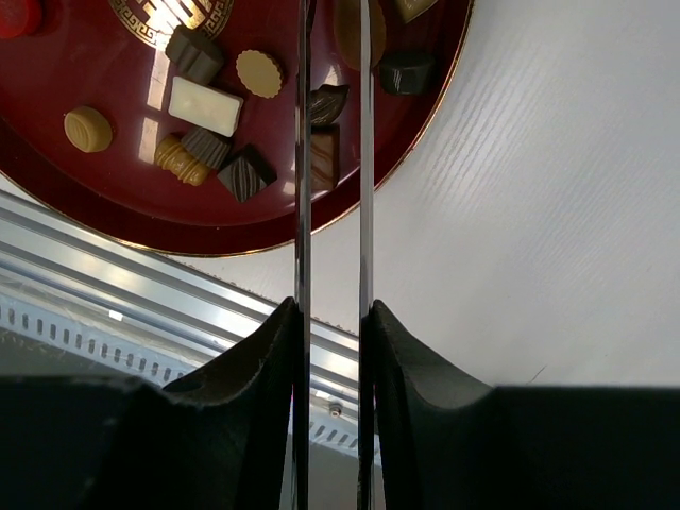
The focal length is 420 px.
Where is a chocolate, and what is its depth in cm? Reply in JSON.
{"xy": [247, 174], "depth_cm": 24.0}
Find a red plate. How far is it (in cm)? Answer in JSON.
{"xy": [90, 55], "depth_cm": 22.9}
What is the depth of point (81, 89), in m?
0.24
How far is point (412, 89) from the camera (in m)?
0.20
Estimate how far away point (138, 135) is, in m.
0.25
